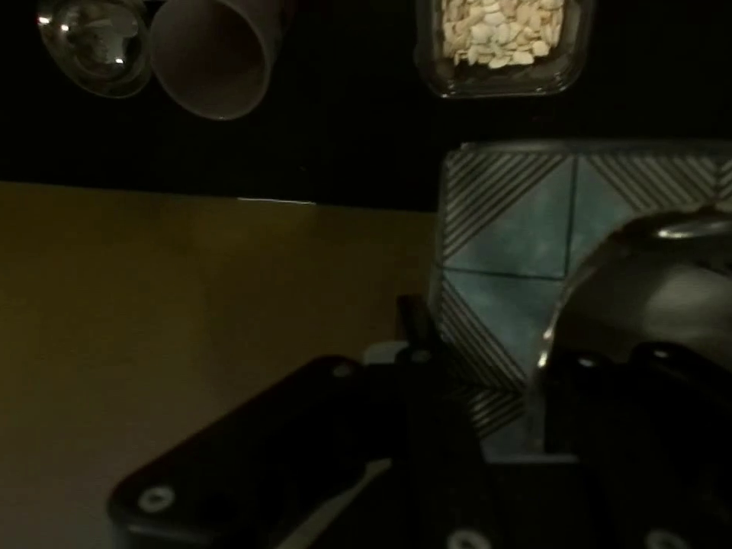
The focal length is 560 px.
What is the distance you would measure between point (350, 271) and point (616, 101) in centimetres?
32.3

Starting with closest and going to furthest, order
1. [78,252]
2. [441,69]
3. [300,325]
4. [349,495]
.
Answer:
1. [349,495]
2. [441,69]
3. [300,325]
4. [78,252]

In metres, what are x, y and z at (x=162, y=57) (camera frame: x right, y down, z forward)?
(-0.163, -0.174, 0.437)

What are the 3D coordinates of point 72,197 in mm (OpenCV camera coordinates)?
(-402, -106, 737)

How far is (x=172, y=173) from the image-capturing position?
0.706 meters

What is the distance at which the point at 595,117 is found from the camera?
0.590 m

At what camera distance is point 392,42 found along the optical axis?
56.5cm

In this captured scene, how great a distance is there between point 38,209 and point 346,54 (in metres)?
0.467

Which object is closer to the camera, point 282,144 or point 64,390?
point 64,390

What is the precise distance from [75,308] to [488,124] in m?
0.502

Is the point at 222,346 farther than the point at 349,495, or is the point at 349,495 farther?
the point at 222,346

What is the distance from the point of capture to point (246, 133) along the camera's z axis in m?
0.655

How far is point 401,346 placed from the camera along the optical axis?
5.62 inches

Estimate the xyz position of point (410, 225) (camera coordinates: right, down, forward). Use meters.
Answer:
(0.053, -0.059, 0.681)

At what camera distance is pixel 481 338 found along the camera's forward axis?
0.137 m

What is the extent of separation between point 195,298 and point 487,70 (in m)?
0.386

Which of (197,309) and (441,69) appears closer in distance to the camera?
(441,69)

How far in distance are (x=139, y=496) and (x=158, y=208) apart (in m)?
0.688

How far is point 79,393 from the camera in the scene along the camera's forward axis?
0.544 m

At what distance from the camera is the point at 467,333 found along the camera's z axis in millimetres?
139

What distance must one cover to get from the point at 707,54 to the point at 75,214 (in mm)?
729

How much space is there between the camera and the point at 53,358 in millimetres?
572

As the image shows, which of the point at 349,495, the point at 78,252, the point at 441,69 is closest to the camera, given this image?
the point at 349,495
